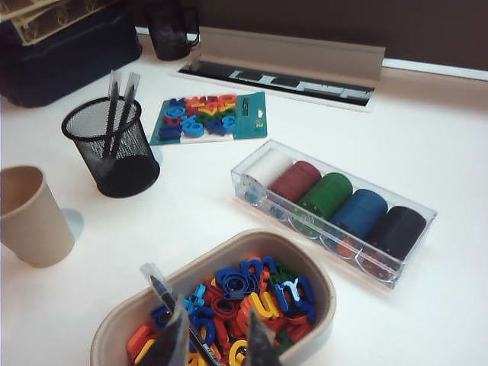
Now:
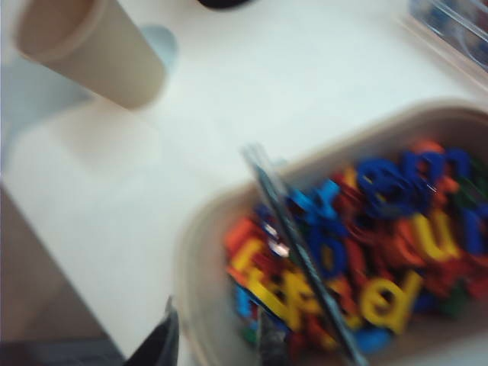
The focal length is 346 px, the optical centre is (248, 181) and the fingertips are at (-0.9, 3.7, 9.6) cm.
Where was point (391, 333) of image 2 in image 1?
out of view
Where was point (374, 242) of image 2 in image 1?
[230, 316]
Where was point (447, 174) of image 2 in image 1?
[264, 271]
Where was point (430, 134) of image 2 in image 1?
[252, 251]
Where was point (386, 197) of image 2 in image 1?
[234, 287]
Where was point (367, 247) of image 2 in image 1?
[226, 321]
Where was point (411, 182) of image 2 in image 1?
[246, 277]
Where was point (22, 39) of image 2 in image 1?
out of view
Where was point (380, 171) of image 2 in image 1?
[228, 273]
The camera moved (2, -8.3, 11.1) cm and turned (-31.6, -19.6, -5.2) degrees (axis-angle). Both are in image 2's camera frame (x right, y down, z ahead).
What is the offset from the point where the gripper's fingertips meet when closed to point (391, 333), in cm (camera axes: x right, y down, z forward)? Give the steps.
Same point in image 1: out of view, so can't triangulate
Depth by eye ≈ 17.4 cm
Right of the camera = (x − centre x) × depth ÷ focal length = (391 − 248) × 17.4 ÷ 346 = 7.2 cm
Down from the camera = (y − centre y) × depth ÷ focal length = (333 − 181) × 17.4 ÷ 346 = 7.6 cm
From the fingertips = (right, down, depth) − fingertips = (7.2, 7.6, 17.4) − (-0.9, 3.7, 9.6) = (8.1, 3.9, 7.8) cm
Would closing now pinch that exact spot? no
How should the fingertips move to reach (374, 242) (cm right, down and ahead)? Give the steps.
Same point in image 1: (230, 316)
Lens distortion: small
With the camera's turn undone = (230, 316) rotated by (31.6, 19.6, 5.2) degrees = (349, 121)
Shift in y = 121 − 242 = -121 px
Pixels from centre = 121 − 181 = -60 px
Depth = (focal length × move down − pixels from centre × move ahead) ÷ shift = (346 × (-8.3) − (-60) × 11.1) ÷ (-121) = (-2871.8 − (-666)) ÷ (-121) = -2205.8 ÷ (-121) = 18.2 cm
Right of the camera = (x − centre x) × depth ÷ focal length = (374 − 248) × 18.2 ÷ 346 = 6.6 cm
Down from the camera = (y − centre y) × depth ÷ focal length = (242 − 181) × 18.2 ÷ 346 = 3.2 cm
From the fingertips = (right, down, depth) − fingertips = (6.6, 3.2, 18.2) − (-0.9, 3.7, 9.6) = (7.5, -0.5, 8.6) cm
Would closing now pinch that exact spot? no
